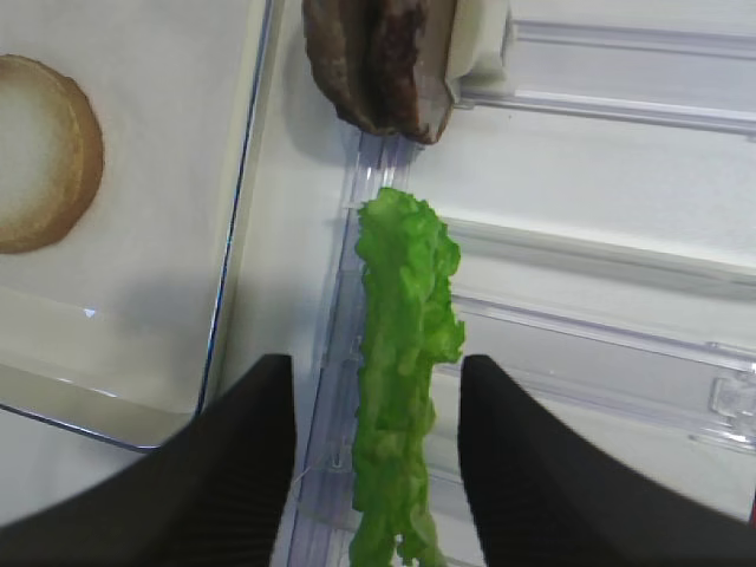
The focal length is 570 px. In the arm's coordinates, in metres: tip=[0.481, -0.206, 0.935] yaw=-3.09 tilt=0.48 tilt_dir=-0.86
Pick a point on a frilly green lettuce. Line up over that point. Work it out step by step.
Frilly green lettuce: at (408, 356)
Where the gripper would land: (408, 364)
Offset right in the image ≈ 0.000 m
Offset up in the image ≈ 0.003 m
Image right, in the arm's axes = (cos(yaw), sin(yaw)) = (cos(-3.09), sin(-3.09)) = (-0.999, -0.052)
Image up, in the arm's axes = (-sin(yaw), cos(yaw)) = (0.052, -0.999)
Move = offset right · image right + offset up · image up = 0.000 · (-0.999, -0.052) + 0.003 · (0.052, -0.999) = (0.000, -0.003) m
Goal = tip + move = (0.481, -0.206) + (0.000, -0.003) = (0.481, -0.209) m
Distance to move = √(0.000² + (-0.003)²) = 0.003 m
Lined up before the move (within 0.02 m)? 0.003 < 0.02, so yes
